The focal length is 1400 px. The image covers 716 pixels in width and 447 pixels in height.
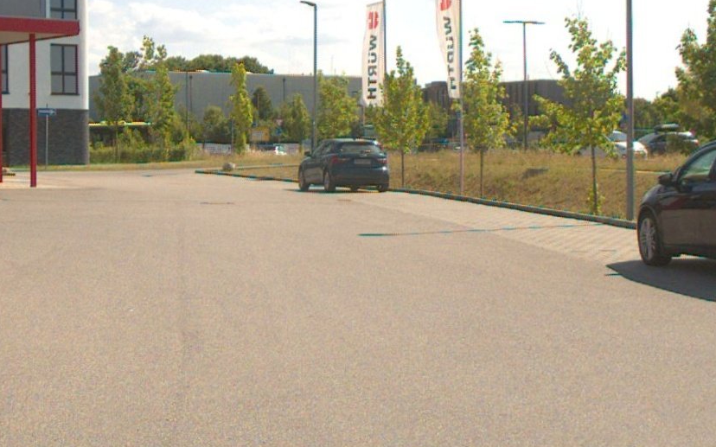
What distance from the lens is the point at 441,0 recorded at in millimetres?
49041

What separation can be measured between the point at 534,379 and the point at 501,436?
1590mm

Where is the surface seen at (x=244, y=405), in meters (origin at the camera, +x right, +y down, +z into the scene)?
(-0.64, 0.98, 7.92)

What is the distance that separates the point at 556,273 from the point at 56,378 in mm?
7848

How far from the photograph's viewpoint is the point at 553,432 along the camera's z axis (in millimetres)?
7468

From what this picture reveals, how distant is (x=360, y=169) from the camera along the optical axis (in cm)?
3792

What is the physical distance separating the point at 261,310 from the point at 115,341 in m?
2.23

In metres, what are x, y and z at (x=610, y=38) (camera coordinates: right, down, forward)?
(6.68, -4.72, 37.93)

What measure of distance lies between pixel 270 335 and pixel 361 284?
3.54m

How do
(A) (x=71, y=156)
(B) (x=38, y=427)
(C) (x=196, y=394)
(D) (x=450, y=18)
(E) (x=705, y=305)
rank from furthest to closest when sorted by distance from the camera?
(A) (x=71, y=156)
(D) (x=450, y=18)
(E) (x=705, y=305)
(C) (x=196, y=394)
(B) (x=38, y=427)

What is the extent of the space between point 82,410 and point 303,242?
39.1 ft

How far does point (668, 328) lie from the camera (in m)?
11.3

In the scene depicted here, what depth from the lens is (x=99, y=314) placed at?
38.5ft

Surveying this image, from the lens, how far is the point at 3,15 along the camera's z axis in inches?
1448

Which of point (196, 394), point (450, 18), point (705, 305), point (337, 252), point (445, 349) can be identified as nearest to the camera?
point (196, 394)

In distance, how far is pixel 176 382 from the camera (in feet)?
28.3

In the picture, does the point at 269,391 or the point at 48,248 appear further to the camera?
the point at 48,248

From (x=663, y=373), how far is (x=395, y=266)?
23.0ft

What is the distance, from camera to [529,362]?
9.56 metres

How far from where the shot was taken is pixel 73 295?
1311 centimetres

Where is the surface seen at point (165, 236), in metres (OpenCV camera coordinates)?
(-2.82, 0.19, 20.43)

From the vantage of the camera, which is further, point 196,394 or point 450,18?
point 450,18

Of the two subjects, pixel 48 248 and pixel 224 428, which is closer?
pixel 224 428
